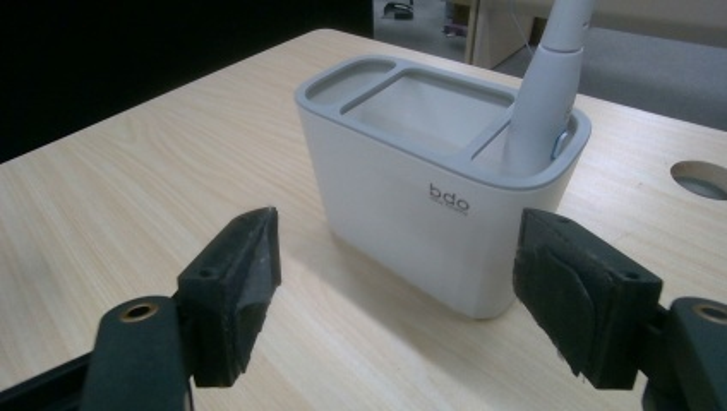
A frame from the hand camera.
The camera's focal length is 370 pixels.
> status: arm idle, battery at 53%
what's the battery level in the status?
The battery is at 53%.
> how far away is the point at (282, 259) from the camera in this shot
27.1 cm
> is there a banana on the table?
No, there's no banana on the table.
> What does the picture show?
A two-fingered black gripper is in front of a white holder with an electric toothbrush in it, on a light wood table.
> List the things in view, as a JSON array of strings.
["white holder with grey rim", "electric toothbrush", "light wood table", "black gripper fingers"]
